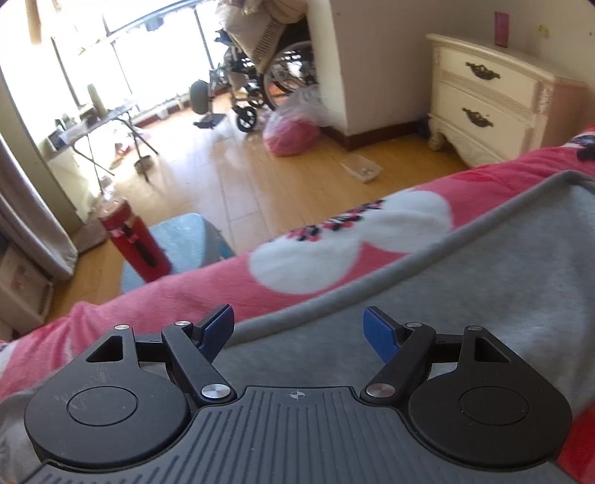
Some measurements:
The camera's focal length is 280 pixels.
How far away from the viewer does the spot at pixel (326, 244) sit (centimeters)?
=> about 23.7 centimeters
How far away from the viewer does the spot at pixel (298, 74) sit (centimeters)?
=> about 136.6 centimeters
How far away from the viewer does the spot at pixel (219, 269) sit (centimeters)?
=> about 24.6 centimeters
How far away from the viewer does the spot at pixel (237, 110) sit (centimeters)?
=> about 145.9 centimeters
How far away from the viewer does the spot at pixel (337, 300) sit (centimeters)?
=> about 19.1 centimeters
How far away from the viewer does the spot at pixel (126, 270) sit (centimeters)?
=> about 57.7 centimeters
